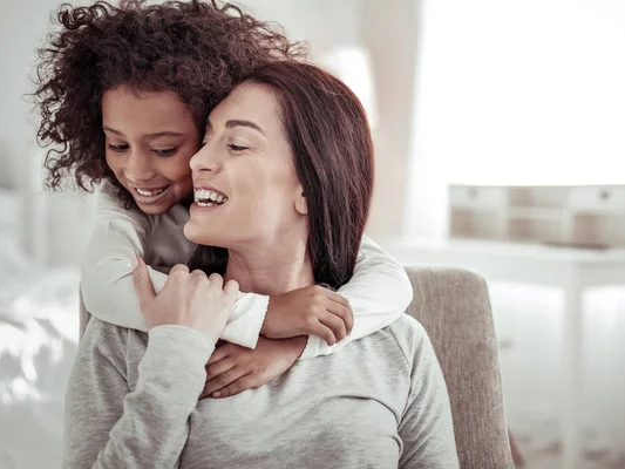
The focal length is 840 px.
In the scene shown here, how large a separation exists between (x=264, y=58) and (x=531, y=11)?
2.37m

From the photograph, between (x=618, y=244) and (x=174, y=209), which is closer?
(x=174, y=209)

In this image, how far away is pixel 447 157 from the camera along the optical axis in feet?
11.3

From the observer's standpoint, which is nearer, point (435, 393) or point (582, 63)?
point (435, 393)

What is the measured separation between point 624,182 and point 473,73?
797 mm

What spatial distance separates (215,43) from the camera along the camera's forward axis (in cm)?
94

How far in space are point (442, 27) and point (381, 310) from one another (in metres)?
2.70

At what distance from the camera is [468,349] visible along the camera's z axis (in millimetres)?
1205

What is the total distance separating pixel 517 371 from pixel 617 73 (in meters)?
1.15

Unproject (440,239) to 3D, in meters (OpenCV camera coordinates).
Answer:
(0.53, 0.02, 3.48)

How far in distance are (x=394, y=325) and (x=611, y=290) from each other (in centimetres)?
210

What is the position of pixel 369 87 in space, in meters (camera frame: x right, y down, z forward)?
(0.24, -0.62, 3.50)

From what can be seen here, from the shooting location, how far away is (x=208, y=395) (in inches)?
34.8

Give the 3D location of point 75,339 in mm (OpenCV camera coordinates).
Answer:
(-533, 236, 1879)

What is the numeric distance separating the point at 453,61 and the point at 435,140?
0.33 m

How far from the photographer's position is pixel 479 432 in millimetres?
1158

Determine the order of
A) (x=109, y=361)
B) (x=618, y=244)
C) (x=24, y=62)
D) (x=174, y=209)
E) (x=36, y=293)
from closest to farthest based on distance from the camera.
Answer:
(x=109, y=361) → (x=174, y=209) → (x=36, y=293) → (x=618, y=244) → (x=24, y=62)

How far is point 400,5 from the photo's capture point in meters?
3.77

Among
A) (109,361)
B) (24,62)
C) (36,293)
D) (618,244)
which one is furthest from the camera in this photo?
(24,62)

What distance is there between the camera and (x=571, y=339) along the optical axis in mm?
2458

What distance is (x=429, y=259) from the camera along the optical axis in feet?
9.48

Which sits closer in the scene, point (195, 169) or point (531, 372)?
point (195, 169)

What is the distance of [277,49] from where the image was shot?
103 cm
